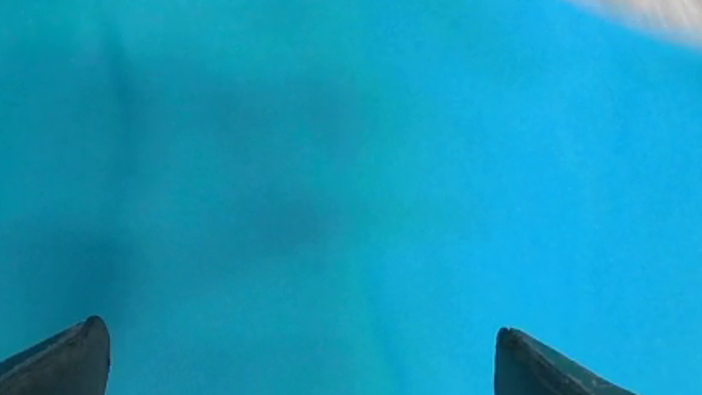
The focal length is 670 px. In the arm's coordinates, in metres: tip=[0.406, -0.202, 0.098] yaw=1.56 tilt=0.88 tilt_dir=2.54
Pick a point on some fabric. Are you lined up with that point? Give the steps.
Fabric: pixel (227, 100)
Going straight down, the gripper lands at: (177, 278)
Offset right in the image: about 0.016 m
Offset up in the image: about 0.054 m
Image right, in the arm's axes = (cos(yaw), sin(yaw)) = (cos(1.56), sin(1.56)) = (0.011, 1.000)
Image up, in the arm's axes = (-sin(yaw), cos(yaw)) = (-1.000, 0.011)
Move = offset right * image right + offset up * image up = 0.016 * (0.011, 1.000) + 0.054 * (-1.000, 0.011) = (-0.054, 0.017) m
Target = tip + move = (0.406, -0.202) + (-0.054, 0.017) = (0.352, -0.185) m
Length of the move = sqrt((-0.054)^2 + 0.017^2) = 0.057 m
Lined up (within 0.02 m)? 0.057 >= 0.02, so no
